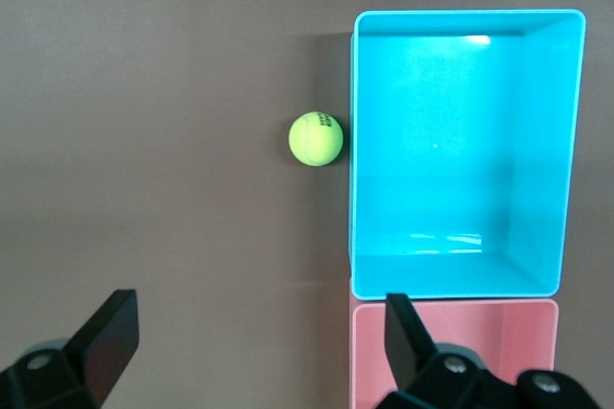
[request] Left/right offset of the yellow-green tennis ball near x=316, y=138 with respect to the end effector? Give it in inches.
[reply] 1.6in right
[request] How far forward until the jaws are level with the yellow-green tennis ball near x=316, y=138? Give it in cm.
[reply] Around 33.3cm
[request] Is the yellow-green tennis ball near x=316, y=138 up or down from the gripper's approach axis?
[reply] Up
